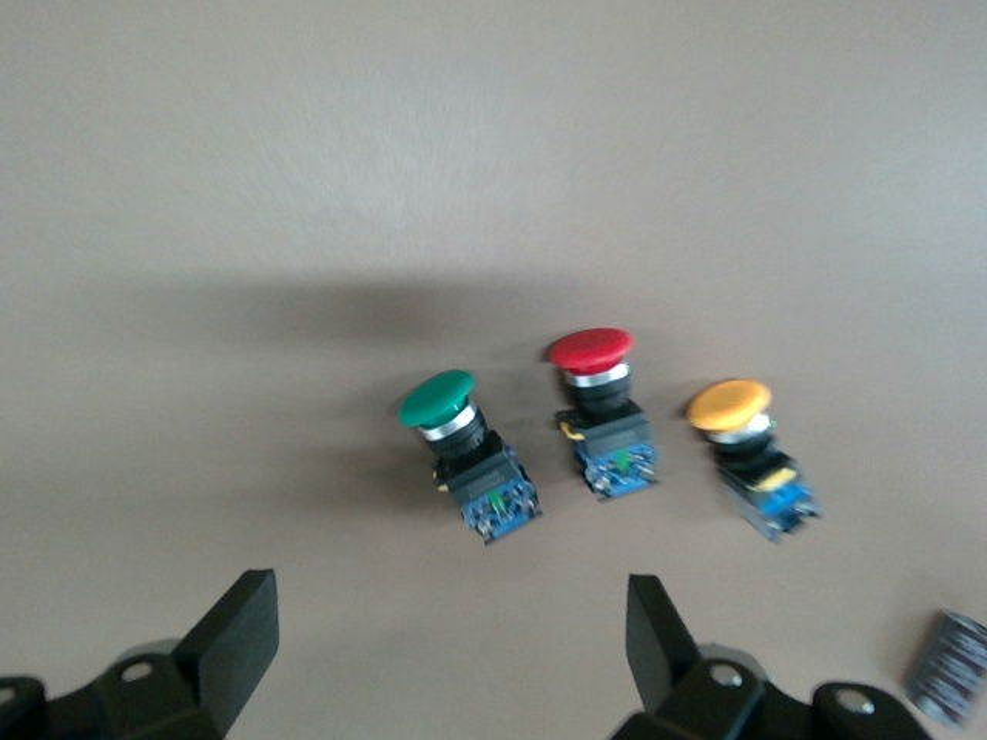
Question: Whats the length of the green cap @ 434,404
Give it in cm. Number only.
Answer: 3.8

